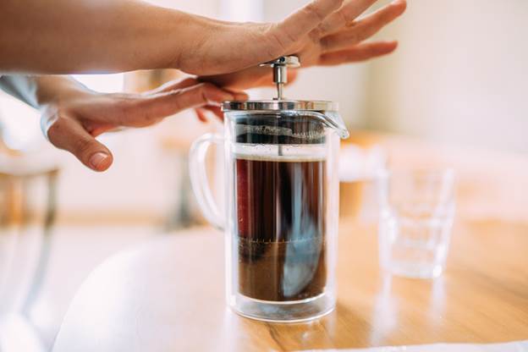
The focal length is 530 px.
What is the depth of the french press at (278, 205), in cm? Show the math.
Endpoints: (284, 55), (263, 321)
Real size ≈ 28.4 cm
Size in pixels = √((284 − 263)² + (321 − 55)²) = 267 px
Depth = focal length × real size ÷ size in pixels = 530 × 28.4 ÷ 267 = 56.4 cm
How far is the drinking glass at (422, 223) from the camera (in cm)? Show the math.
Endpoints: (423, 168), (411, 277)
Real size ≈ 16.7 cm
Size in pixels = √((423 − 411)² + (277 − 168)²) = 110 px
Depth = focal length × real size ÷ size in pixels = 530 × 16.7 ÷ 110 = 80.5 cm
